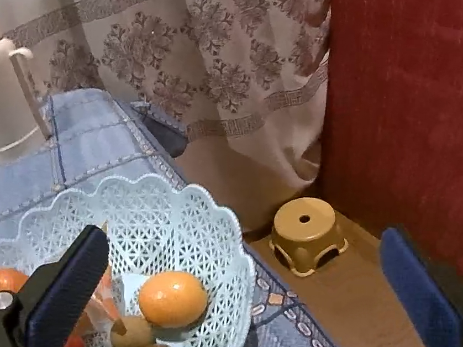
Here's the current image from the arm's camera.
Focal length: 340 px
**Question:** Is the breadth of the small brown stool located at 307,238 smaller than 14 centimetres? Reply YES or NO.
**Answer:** NO.

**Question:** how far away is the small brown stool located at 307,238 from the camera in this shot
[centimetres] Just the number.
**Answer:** 97.3

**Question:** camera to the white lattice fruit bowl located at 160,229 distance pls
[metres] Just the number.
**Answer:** 0.250

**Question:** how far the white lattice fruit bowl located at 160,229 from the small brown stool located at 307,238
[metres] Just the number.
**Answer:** 0.807

